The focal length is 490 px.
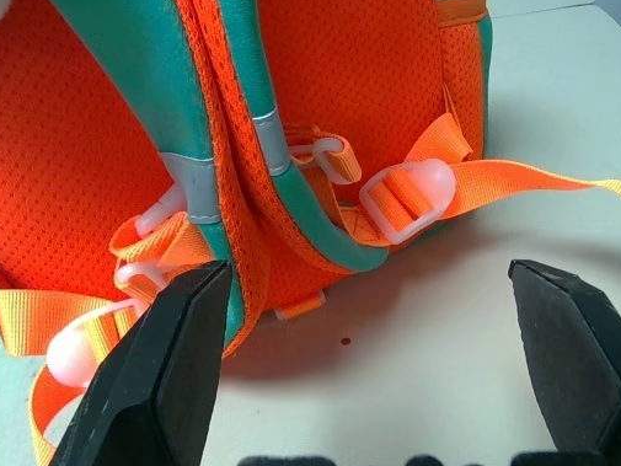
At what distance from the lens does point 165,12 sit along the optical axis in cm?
11.6

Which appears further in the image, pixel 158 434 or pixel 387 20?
pixel 387 20

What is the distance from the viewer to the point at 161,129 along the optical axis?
0.135m

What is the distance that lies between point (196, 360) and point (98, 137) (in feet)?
0.352

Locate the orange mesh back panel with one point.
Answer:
(81,164)

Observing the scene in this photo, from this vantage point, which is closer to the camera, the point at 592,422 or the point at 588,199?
the point at 592,422

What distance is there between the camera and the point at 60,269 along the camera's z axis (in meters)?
0.190

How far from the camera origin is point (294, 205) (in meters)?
0.157

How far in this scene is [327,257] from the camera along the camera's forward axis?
177 millimetres

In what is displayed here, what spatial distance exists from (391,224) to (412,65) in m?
0.073

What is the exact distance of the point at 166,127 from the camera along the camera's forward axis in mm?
134

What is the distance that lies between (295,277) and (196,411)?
0.390ft

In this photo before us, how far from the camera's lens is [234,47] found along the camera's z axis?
4.85 inches

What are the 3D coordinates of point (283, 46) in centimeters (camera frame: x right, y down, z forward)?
(-1.0, -7.2, 19.0)

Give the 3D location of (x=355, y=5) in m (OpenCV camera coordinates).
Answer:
(0.018, -0.090, 0.194)

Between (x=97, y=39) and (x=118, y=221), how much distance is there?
8.3 cm

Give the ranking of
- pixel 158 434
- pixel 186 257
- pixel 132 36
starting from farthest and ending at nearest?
pixel 186 257, pixel 132 36, pixel 158 434

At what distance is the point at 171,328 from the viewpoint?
0.093m
